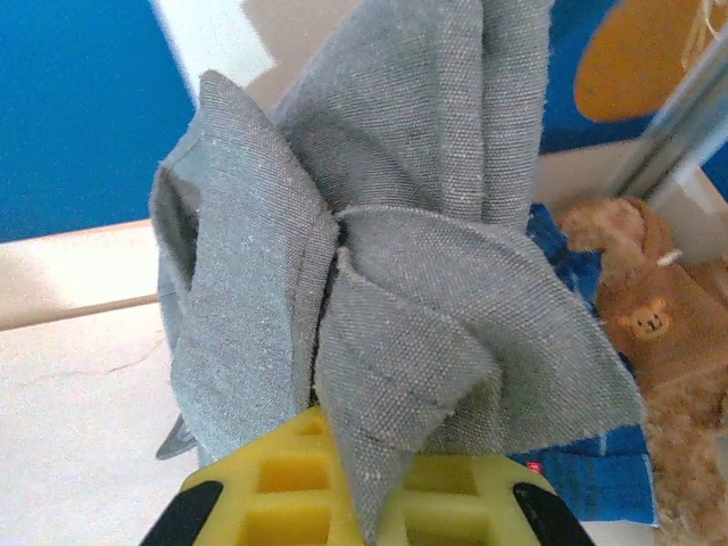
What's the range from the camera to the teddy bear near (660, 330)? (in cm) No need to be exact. 37
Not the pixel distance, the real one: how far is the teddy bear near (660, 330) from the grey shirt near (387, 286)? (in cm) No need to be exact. 39
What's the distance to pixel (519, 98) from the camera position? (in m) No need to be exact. 0.08
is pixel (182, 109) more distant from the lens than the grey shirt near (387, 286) yes
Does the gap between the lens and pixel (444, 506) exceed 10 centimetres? no
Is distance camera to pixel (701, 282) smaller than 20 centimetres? no
